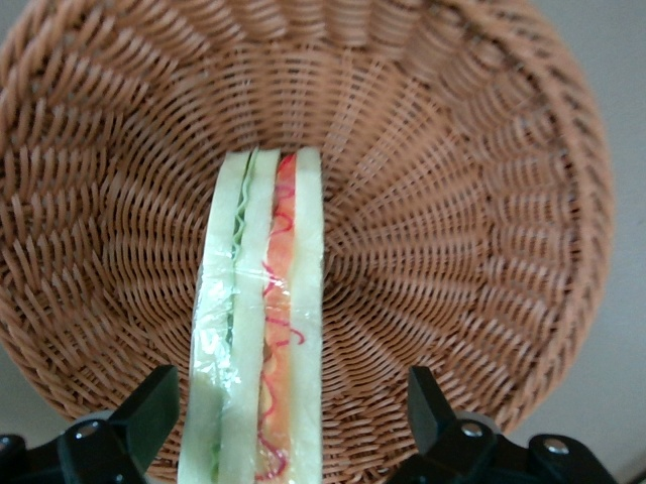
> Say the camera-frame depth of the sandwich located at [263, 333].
The estimated depth of the sandwich located at [263, 333] from the camera is 0.151 m.
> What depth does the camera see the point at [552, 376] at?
From where the picture was taken, the point at [552, 376] is about 0.198 m away.
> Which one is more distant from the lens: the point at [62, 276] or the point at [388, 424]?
Comparing the point at [388, 424] and the point at [62, 276], the more distant object is the point at [388, 424].
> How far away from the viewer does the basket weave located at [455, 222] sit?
The camera is separated from the basket weave located at [455, 222] by 0.216 m.
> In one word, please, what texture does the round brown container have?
Woven
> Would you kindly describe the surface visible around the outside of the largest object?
It is a plain, pale grey surface.
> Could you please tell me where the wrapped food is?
In the round basket
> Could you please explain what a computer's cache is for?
A cache keeps frequently used data close at hand so that it can be accessed more quickly.
